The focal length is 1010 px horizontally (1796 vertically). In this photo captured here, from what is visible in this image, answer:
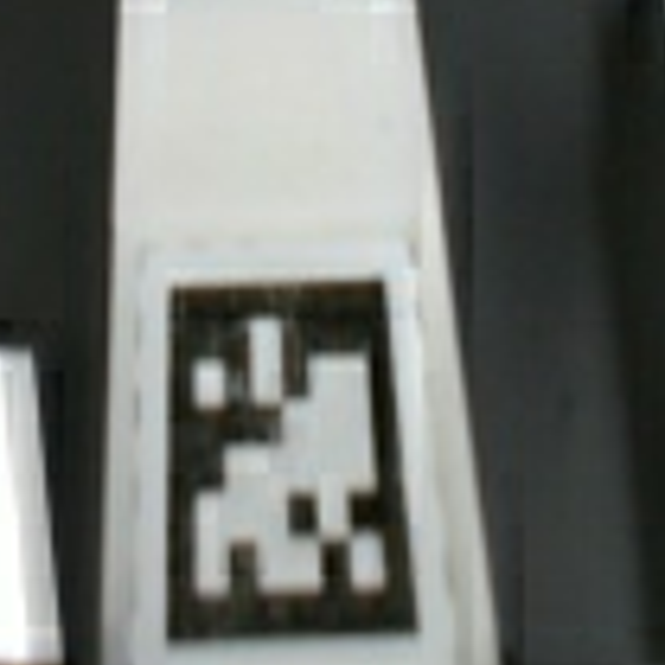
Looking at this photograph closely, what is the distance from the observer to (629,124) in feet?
0.925

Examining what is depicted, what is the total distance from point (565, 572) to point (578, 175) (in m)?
0.060

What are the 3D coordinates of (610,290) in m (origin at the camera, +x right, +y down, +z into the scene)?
(0.074, -0.007, 0.281)

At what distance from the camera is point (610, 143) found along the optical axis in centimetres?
28.2

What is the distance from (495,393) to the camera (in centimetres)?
28.1

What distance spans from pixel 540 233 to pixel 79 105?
0.129 meters

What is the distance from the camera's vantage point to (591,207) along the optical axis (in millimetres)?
281

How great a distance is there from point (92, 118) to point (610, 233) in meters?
0.143

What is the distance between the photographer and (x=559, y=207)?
0.923 feet

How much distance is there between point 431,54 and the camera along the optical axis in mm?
281

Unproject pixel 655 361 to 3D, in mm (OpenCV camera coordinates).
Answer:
(85, 4, 281)

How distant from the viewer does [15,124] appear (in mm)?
279

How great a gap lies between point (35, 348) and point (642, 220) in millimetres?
167

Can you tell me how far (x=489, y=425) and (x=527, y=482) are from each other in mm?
13

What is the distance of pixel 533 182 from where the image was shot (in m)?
0.281

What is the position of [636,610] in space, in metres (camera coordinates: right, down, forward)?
(0.079, 0.041, 0.280)

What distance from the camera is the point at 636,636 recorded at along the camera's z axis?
0.280 metres
